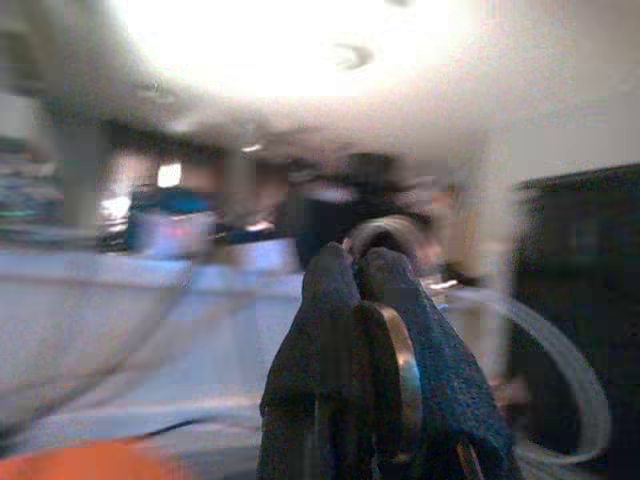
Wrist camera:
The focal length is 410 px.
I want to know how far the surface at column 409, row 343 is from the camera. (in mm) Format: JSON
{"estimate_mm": 61}

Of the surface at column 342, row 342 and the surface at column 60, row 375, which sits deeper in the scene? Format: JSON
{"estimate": "surface at column 60, row 375"}

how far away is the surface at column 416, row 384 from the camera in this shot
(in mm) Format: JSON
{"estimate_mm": 57}

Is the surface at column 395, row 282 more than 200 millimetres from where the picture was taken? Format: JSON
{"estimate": false}

